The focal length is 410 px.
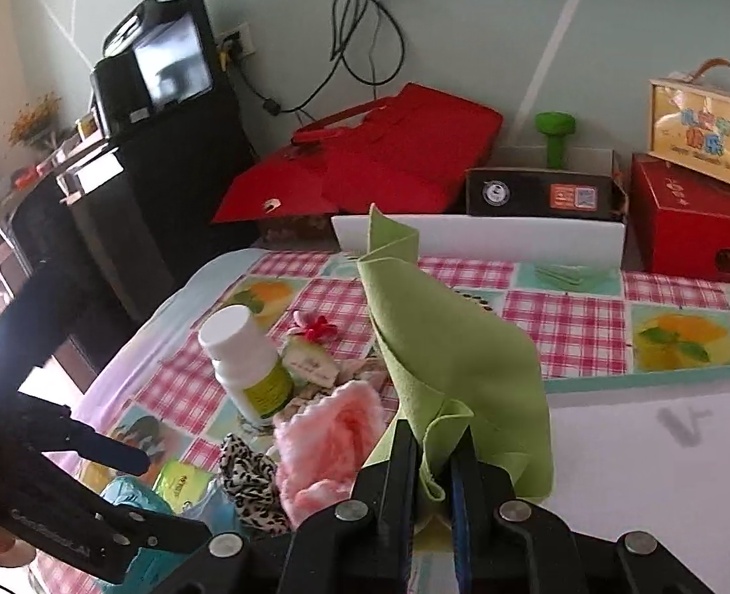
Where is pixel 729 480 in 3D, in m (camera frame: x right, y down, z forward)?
(0.247, 0.126, 0.174)

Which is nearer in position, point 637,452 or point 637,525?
point 637,525

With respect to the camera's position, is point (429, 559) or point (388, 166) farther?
point (388, 166)

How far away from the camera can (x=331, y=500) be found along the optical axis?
0.640ft

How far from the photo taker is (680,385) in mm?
238

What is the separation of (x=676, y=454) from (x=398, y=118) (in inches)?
23.55

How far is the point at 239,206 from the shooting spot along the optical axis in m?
0.751

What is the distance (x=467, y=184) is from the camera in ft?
1.576

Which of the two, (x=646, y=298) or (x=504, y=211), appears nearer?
(x=646, y=298)

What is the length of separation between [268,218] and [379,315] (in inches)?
24.69

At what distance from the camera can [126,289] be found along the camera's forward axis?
93.8 cm

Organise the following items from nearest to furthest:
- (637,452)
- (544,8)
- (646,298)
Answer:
(637,452), (646,298), (544,8)

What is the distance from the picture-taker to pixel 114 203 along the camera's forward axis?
89.9 centimetres

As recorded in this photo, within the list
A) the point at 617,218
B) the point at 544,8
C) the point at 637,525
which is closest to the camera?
the point at 637,525

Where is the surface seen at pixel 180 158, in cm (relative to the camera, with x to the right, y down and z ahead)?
(-38.6, -28.5, 74.5)

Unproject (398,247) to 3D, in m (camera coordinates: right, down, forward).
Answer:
(0.011, -0.016, 0.135)

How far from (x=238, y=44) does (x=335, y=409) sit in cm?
94.4

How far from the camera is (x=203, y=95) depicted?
75.5 cm

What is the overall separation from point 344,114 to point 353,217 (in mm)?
254

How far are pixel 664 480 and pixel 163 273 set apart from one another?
3.239 feet

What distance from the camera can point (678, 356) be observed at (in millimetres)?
276

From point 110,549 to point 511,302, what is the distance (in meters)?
0.387

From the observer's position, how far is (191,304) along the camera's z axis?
56.6 centimetres
